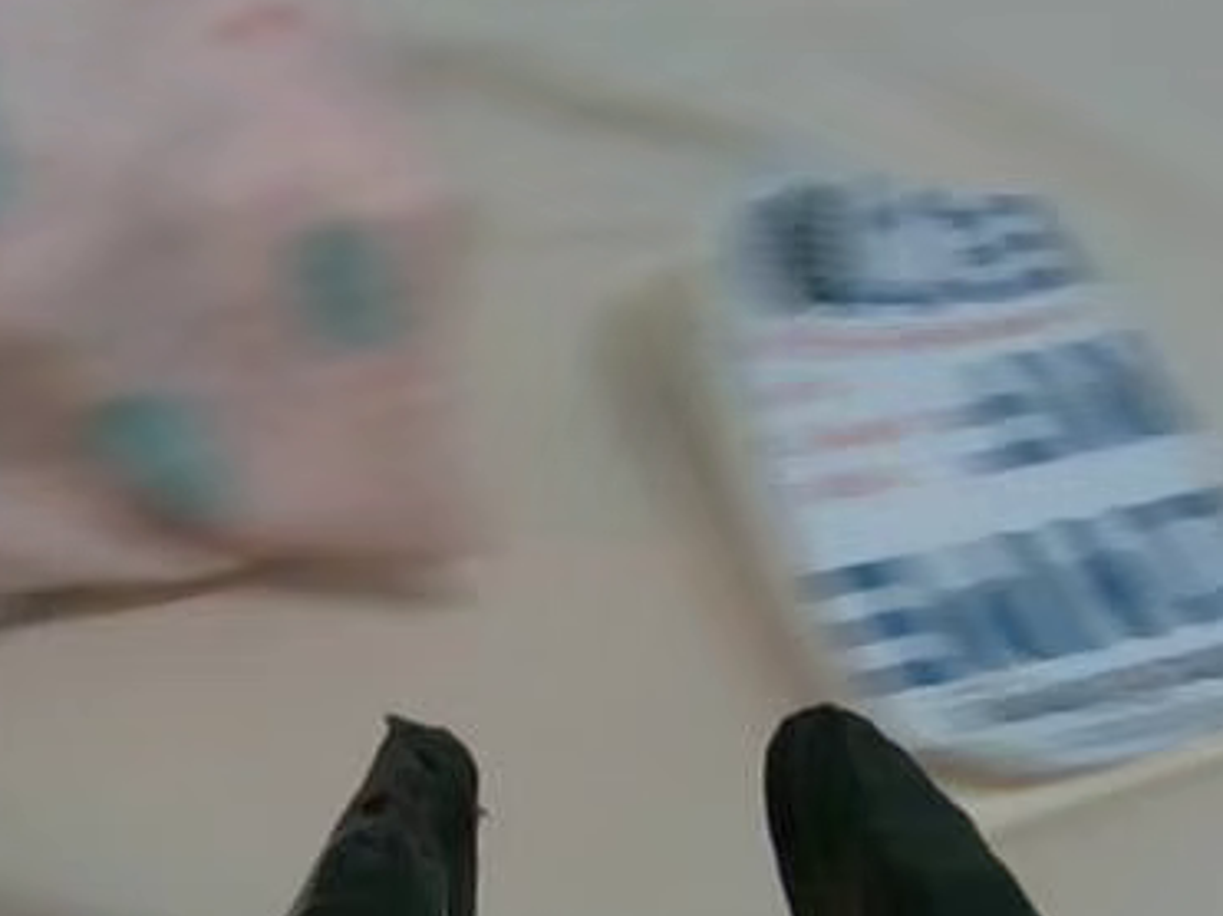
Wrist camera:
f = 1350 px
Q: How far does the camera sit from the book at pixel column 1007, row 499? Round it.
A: 37 centimetres
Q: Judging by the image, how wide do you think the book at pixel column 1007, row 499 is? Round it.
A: 18 centimetres
